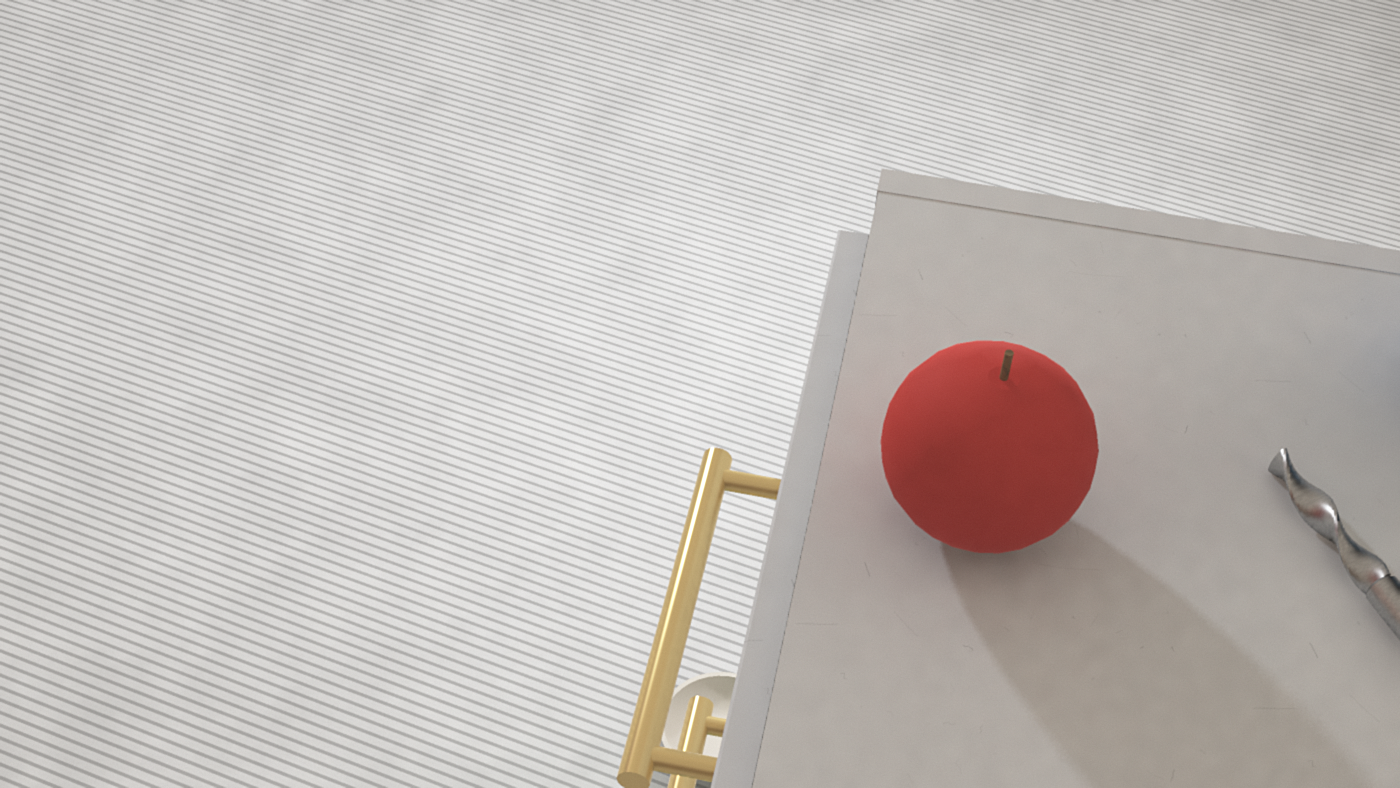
- distance camera to the point at column 1262, row 222: 166 cm
- range to the point at column 675, row 714: 128 cm
- the point at column 1370, row 710 distance from lens: 54 cm
- further back: the point at column 781, row 570 or the point at column 815, row 280: the point at column 815, row 280
